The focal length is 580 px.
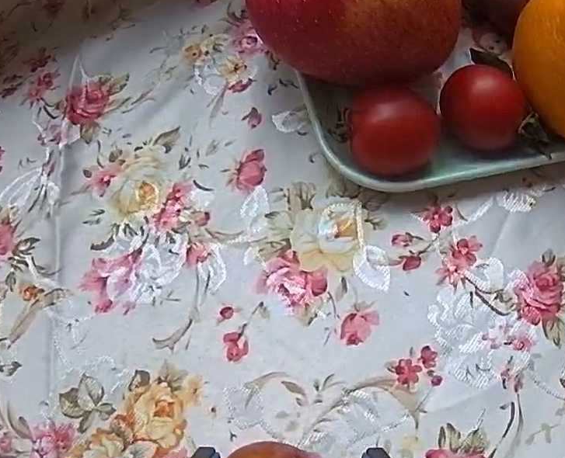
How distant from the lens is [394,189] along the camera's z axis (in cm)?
21.3

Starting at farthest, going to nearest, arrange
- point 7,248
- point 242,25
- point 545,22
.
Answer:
point 242,25, point 7,248, point 545,22

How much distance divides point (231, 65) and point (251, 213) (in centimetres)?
7.3

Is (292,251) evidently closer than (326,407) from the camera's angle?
No

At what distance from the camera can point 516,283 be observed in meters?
0.206

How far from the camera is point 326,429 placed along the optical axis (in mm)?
192

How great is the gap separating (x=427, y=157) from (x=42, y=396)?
17.2 cm

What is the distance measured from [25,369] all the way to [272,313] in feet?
0.330

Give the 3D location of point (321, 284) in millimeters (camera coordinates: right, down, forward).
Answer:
(14, 20, 211)

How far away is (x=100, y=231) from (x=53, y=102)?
0.074 m

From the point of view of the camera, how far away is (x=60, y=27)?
27.3 centimetres

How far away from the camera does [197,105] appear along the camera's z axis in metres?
0.245

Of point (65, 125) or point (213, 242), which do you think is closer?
point (213, 242)

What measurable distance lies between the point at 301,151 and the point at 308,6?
66 millimetres

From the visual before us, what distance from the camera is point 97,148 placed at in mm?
241

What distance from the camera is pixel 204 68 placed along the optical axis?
0.253 m

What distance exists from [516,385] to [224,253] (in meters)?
0.119

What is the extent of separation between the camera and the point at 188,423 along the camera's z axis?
0.196m

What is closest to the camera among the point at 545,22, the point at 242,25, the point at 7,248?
the point at 545,22

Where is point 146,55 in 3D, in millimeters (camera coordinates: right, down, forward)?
(-63, -82, 259)

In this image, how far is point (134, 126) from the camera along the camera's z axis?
0.243 meters

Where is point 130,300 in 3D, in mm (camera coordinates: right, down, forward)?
(-58, 26, 215)
